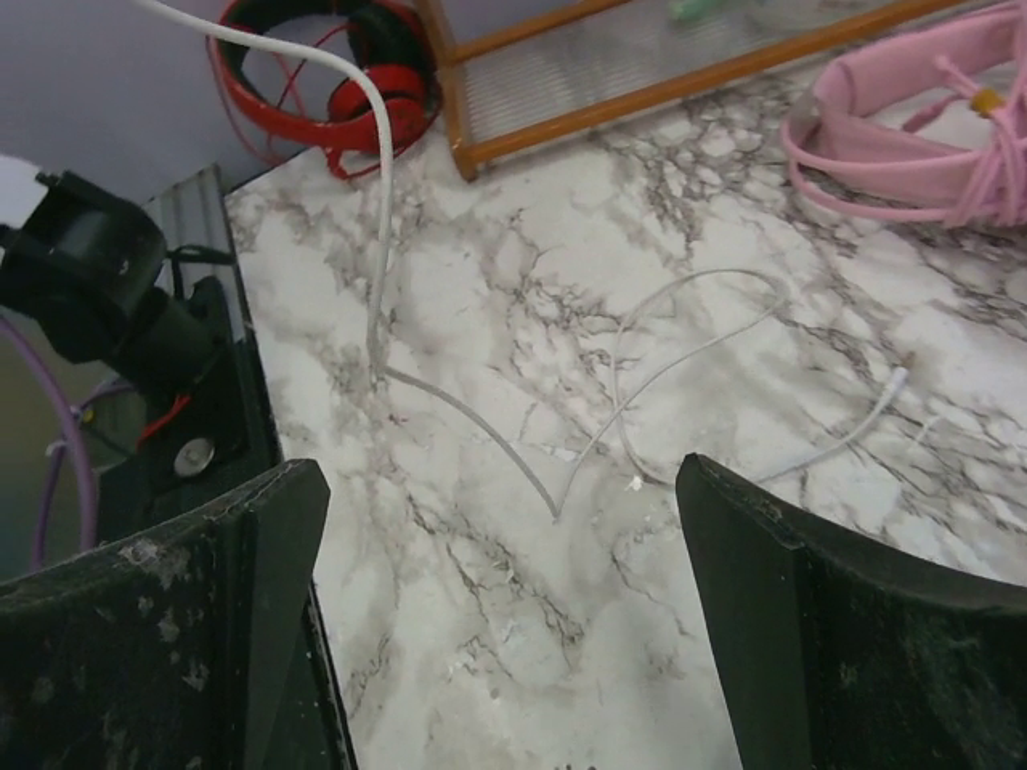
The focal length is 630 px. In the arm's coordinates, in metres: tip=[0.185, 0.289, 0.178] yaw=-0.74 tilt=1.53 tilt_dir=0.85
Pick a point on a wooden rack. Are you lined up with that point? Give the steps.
Wooden rack: pixel (475, 143)
Going straight down, the gripper lands at: (610, 654)
Offset right in the image ≈ -0.064 m
Offset up in the image ≈ 0.374 m
Image right, in the arm's axes = (cos(yaw), sin(yaw)) = (cos(-0.74), sin(-0.74)) = (0.738, -0.674)
Image up, in the arm's axes = (-sin(yaw), cos(yaw)) = (0.674, 0.738)
Move = offset right * image right + offset up * image up = -0.064 * (0.738, -0.674) + 0.374 * (0.674, 0.738) = (0.205, 0.319) m
Goal = tip + move = (0.185, 0.289) + (0.205, 0.319) = (0.390, 0.608) m
Distance to move = sqrt(0.205^2 + 0.319^2) = 0.379 m
Lined up (within 0.02 m)? 0.379 >= 0.02, so no
